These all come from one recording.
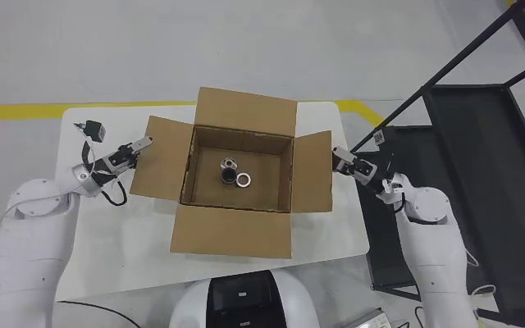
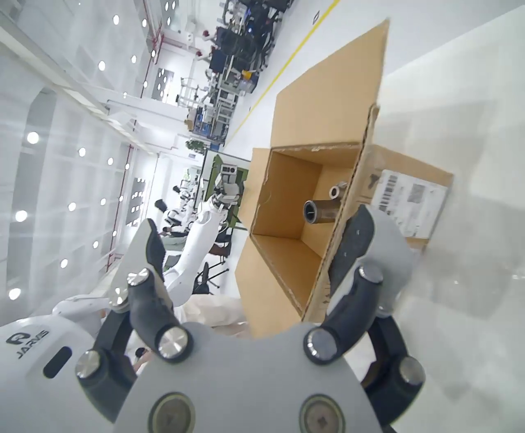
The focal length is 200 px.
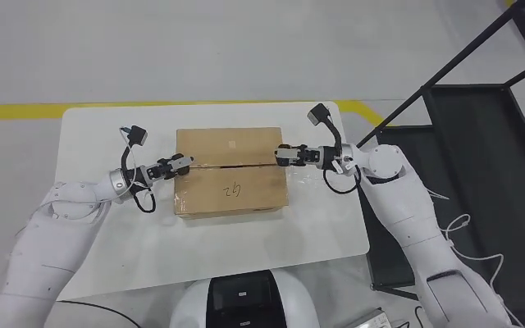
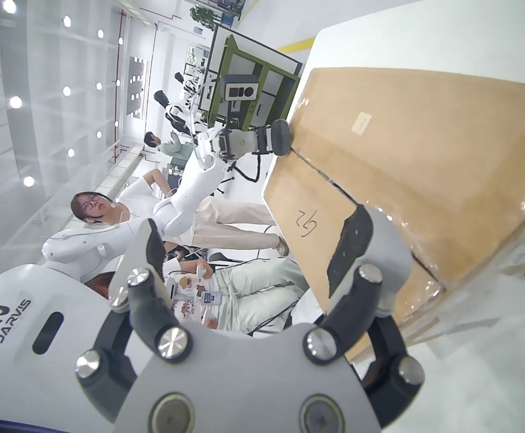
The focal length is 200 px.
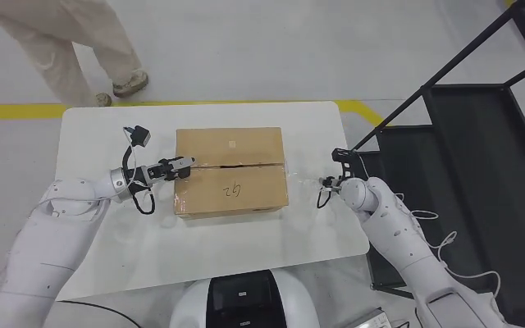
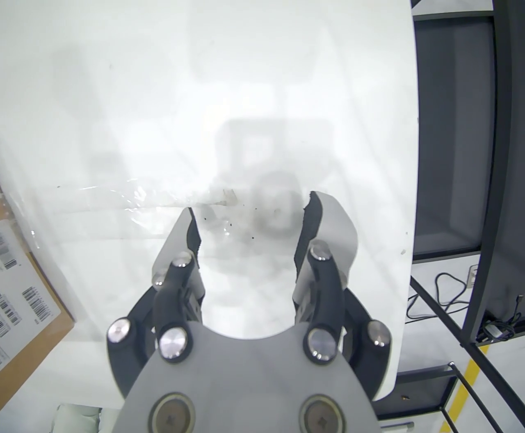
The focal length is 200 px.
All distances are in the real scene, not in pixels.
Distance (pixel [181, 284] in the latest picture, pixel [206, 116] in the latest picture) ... 9.1 cm
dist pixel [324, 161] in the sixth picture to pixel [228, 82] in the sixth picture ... 7.0 cm
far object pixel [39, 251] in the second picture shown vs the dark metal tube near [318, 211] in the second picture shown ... Pixel [39, 251] in the second picture shown
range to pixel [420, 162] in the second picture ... 22.3 cm
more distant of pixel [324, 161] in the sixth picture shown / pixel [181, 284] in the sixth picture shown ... Pixel [324, 161] in the sixth picture shown
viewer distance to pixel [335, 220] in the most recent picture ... 9.4 cm
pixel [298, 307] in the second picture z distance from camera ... 28.0 cm
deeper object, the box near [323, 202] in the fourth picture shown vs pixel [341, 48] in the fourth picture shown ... Pixel [341, 48] in the fourth picture shown
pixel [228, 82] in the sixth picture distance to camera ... 10.6 cm
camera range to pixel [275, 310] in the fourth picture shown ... 91.2 cm
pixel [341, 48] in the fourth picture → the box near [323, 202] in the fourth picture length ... 46.2 cm
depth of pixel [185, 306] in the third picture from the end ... 104.0 cm
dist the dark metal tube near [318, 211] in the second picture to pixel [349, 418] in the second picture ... 35.6 cm
